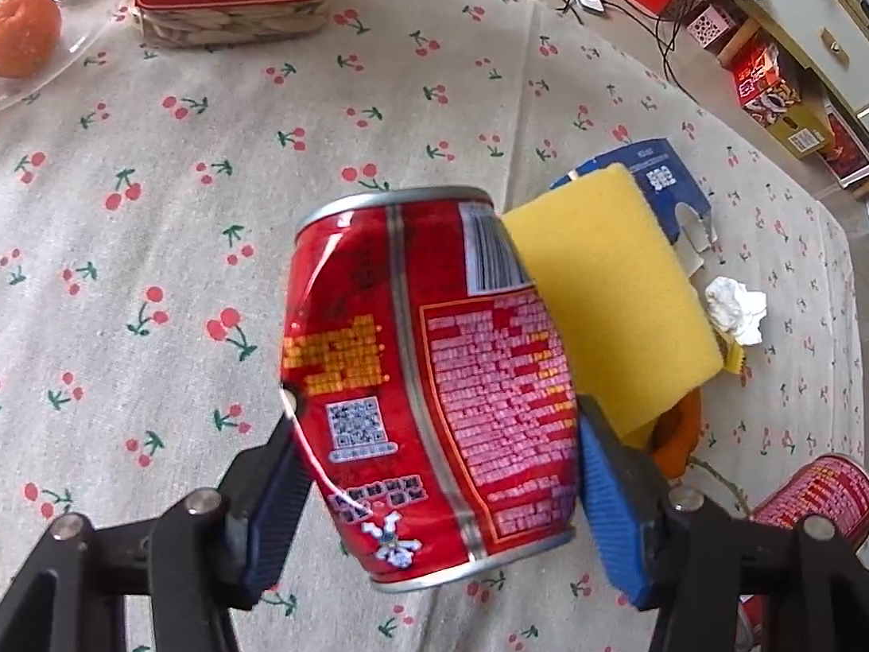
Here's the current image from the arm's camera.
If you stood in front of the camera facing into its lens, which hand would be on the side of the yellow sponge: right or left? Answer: left
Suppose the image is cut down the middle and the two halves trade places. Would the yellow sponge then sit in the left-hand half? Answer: yes
